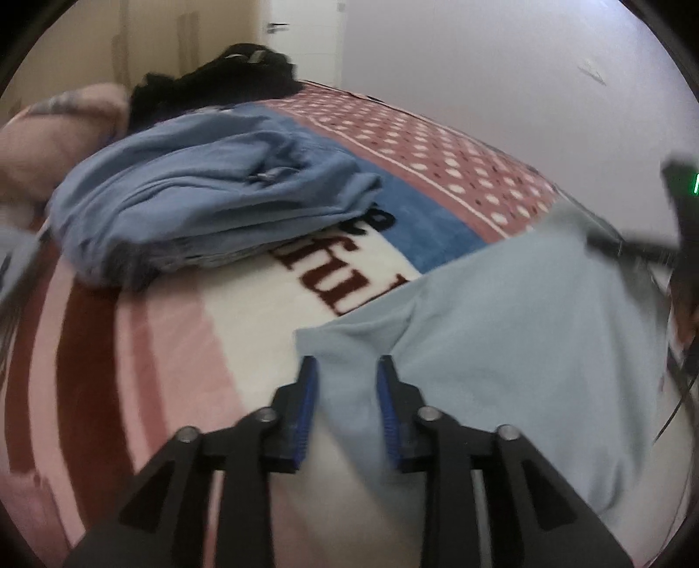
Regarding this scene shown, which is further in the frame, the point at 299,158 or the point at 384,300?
the point at 299,158

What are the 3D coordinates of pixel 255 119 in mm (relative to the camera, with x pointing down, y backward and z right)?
(-214, -266, -113)

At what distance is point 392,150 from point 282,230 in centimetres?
24.7

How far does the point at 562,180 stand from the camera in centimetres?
105.8

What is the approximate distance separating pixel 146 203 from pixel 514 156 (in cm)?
180.0

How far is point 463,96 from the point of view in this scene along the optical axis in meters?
1.304

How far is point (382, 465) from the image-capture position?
0.103m

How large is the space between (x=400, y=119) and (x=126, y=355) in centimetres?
58.5

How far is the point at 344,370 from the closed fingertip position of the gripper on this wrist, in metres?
0.007

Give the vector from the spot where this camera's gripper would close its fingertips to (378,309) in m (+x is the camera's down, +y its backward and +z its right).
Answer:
(-0.025, -0.028, 0.019)

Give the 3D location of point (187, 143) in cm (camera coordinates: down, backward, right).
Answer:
(-15.1, -20.2, -16.0)

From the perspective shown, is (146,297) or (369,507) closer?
(369,507)

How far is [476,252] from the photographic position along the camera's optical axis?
19.1 centimetres

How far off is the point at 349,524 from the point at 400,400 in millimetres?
67

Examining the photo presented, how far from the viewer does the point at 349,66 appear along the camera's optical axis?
6.259ft

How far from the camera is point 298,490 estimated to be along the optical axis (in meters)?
0.097

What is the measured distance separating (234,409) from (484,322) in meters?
0.149

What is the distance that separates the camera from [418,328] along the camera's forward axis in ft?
0.495

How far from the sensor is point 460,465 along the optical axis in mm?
56

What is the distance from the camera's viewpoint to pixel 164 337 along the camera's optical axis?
14.0 centimetres

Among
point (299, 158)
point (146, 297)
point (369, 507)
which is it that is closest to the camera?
point (369, 507)

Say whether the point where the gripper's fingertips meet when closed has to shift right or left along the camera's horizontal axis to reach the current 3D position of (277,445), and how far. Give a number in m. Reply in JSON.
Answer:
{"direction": "left", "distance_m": 0.021}

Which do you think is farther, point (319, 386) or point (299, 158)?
point (299, 158)

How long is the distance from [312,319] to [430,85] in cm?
209.5

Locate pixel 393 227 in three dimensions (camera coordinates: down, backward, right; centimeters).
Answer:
(-5.5, -21.7, 3.8)

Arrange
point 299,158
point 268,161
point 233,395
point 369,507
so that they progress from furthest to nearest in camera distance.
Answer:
1. point 268,161
2. point 299,158
3. point 233,395
4. point 369,507

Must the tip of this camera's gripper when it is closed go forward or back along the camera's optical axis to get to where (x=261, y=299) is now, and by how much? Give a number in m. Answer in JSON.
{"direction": "forward", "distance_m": 0.035}
